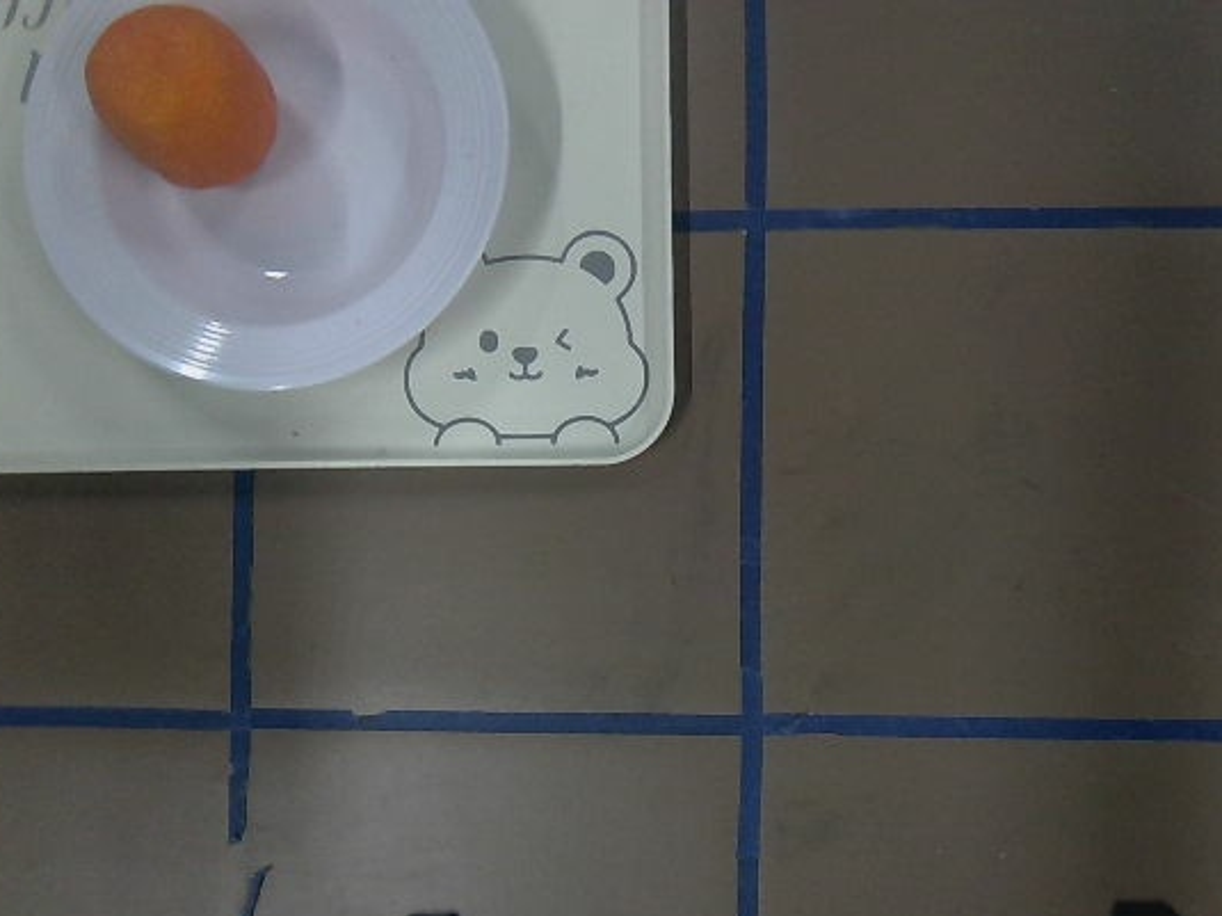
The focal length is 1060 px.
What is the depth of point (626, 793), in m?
0.50
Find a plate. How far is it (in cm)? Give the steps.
Pixel: (282, 279)
Edge pixels: (28, 195), (501, 195)
Size in the image = 501 - 28 = 473 px
Real size ≈ 21.6 cm
Depth = focal length * real size / size in the image = 1060 * 21.6 / 473 = 48.4 cm
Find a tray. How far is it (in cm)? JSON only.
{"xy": [572, 272], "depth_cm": 50.2}
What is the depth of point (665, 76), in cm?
49.8
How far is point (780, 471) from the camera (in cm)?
50.1
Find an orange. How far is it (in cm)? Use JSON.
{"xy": [181, 90], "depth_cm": 43.6}
